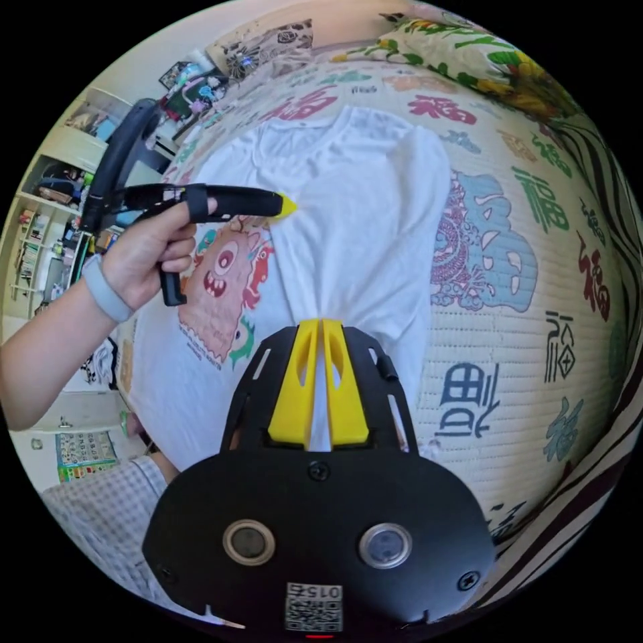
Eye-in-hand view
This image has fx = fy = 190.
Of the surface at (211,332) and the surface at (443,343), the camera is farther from the surface at (211,332).
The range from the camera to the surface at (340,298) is 178 millimeters.
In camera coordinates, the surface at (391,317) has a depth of 159 millimeters.
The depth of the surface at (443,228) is 150 millimeters.
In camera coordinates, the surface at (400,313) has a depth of 157 millimeters.
